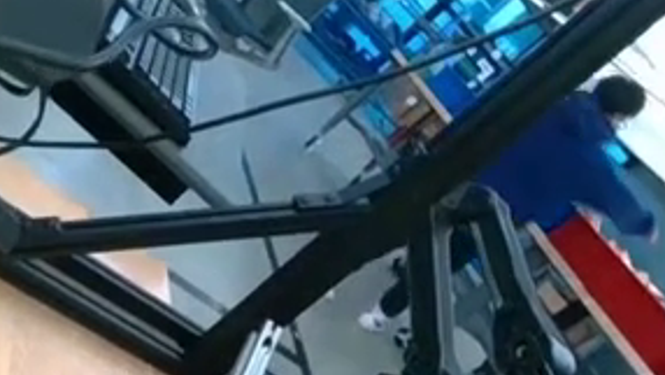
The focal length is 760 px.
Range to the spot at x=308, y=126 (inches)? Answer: 203.2 inches.
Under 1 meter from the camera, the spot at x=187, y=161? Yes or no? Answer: Yes.
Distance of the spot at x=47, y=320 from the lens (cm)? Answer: 57.1 centimeters.
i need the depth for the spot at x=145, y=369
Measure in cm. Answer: 63.8 centimeters.
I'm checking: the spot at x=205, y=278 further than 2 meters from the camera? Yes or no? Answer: Yes.
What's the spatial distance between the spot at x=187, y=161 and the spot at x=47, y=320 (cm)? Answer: 32.7 centimeters.
